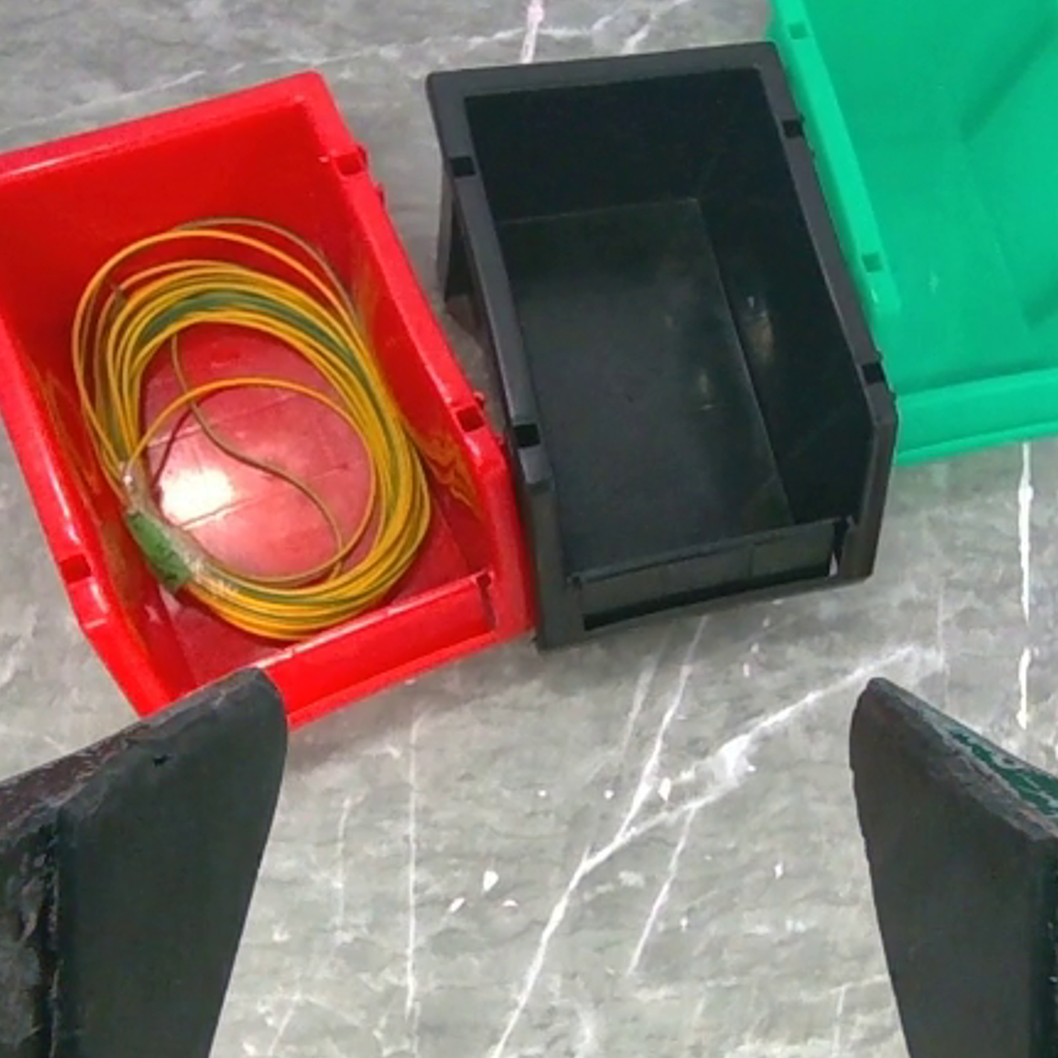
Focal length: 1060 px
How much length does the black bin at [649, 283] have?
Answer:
The object referred to as the black bin at [649, 283] is roughly 182 mm long.
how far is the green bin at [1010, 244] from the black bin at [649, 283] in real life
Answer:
The Euclidean distance from the black bin at [649, 283] to the green bin at [1010, 244] measures 155 mm.
